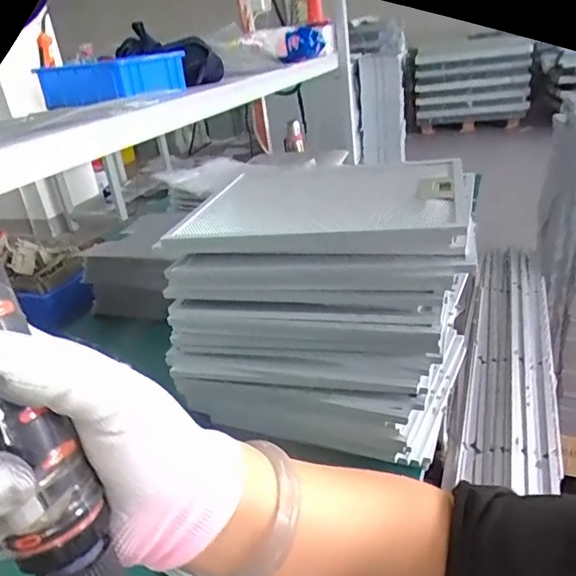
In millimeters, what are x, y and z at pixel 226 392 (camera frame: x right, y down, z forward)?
(-83, 142, 707)

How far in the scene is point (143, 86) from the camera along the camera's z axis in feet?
2.983

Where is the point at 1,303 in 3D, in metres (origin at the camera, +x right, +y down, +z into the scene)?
(-0.099, 0.005, 0.180)

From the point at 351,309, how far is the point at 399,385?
10.5cm

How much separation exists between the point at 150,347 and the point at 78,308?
0.609ft

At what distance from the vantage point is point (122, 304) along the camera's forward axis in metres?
1.150

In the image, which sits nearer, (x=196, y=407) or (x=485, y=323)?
(x=196, y=407)

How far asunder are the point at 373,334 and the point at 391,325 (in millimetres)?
24

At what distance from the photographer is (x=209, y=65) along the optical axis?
1076mm

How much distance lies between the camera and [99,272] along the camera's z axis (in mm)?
1093

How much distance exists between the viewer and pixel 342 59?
1.689 meters

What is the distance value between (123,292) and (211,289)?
0.547m

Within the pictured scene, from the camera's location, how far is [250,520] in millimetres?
248

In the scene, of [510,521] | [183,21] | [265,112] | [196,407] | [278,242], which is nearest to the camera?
[510,521]

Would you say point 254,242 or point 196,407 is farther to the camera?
point 196,407

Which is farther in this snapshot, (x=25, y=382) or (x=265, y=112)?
(x=265, y=112)

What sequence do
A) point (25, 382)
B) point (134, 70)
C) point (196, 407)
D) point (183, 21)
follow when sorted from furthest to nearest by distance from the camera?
point (183, 21)
point (134, 70)
point (196, 407)
point (25, 382)

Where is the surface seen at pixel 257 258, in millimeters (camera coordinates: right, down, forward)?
(-35, -33, 596)

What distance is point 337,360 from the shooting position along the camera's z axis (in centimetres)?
62.0

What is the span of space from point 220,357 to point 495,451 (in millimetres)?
532

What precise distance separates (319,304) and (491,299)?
88.1 cm

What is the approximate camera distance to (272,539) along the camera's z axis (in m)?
0.259

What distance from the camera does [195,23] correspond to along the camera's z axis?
42.79 inches
